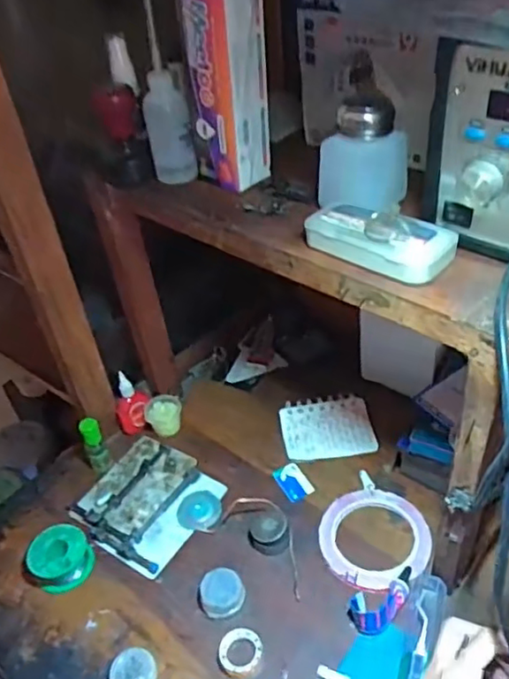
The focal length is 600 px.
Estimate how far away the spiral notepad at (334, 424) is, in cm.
68.9
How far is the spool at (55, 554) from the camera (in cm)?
56.5
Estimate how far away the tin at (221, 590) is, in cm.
53.6
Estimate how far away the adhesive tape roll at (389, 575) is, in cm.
57.7
